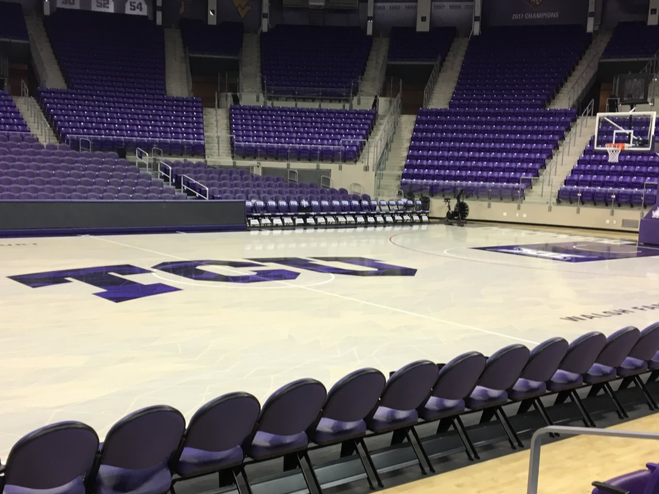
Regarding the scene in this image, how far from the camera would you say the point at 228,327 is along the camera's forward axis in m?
7.53

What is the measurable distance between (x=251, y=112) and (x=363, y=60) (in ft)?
18.5

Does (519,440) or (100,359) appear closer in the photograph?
(519,440)

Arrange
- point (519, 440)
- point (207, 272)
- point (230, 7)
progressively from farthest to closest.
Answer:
1. point (230, 7)
2. point (207, 272)
3. point (519, 440)

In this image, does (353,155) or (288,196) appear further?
(353,155)

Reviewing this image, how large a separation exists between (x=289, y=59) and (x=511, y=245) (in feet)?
51.3

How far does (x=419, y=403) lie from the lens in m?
4.43

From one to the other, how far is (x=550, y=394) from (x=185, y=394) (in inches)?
108

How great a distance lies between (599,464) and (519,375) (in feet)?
2.52

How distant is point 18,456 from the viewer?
9.84ft

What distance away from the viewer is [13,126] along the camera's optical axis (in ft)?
67.9

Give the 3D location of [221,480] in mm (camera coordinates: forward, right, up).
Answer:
(3815, -577, -1249)

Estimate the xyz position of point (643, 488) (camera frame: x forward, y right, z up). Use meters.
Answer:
(3.10, 1.34, -1.03)

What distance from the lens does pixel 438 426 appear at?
4.83 meters

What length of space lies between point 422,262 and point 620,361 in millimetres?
7361

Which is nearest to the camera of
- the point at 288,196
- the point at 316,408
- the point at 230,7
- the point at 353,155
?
the point at 316,408

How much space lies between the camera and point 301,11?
30470mm

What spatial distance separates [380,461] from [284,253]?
9.25 metres

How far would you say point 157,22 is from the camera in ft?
94.8

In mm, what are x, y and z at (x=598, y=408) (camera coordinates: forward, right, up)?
(5615, 2072, -1244)

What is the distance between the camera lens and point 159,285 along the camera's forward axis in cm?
973

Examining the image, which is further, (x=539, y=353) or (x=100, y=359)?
(x=100, y=359)

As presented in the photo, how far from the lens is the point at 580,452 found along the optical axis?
183 inches
